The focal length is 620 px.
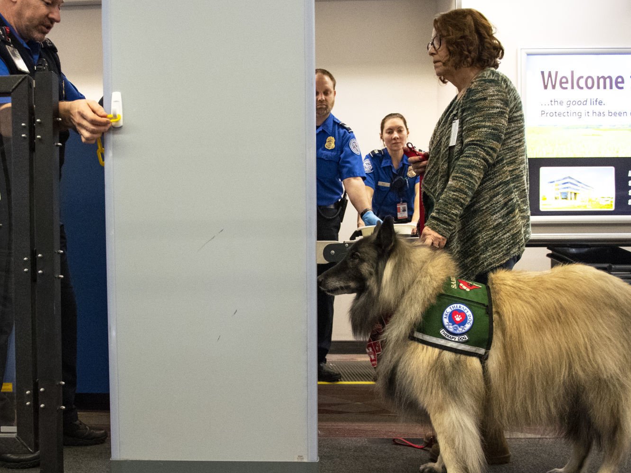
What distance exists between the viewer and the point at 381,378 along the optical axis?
7.51 ft

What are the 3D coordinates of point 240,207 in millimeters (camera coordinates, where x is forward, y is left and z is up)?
(2048, 247, 95)

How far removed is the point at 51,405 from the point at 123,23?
4.15 ft

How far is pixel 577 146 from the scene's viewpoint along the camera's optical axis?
4307mm

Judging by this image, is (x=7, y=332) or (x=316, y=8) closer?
(x=7, y=332)

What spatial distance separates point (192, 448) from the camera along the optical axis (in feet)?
6.72

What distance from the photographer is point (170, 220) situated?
204cm

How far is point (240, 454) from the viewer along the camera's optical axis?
205 cm

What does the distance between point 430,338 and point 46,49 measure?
2.10 m

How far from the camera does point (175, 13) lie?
203 cm

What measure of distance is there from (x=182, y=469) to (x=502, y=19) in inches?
146

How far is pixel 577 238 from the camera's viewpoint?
13.2 ft

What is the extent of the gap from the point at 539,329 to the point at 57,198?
1.70 metres

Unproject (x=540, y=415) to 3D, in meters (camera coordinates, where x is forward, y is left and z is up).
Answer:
(2.21, -0.79, -0.63)

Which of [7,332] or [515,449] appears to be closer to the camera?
[7,332]

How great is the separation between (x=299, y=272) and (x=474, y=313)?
62 cm

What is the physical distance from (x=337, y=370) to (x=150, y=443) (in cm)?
275

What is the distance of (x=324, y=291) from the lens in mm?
2295

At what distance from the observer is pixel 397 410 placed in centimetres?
227

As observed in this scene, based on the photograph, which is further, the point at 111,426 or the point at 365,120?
the point at 365,120

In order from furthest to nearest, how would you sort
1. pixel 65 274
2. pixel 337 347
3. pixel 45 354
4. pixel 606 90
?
pixel 337 347
pixel 606 90
pixel 65 274
pixel 45 354

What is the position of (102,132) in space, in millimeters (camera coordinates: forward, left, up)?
(2033, 703, 345)

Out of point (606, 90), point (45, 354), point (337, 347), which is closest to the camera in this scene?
point (45, 354)
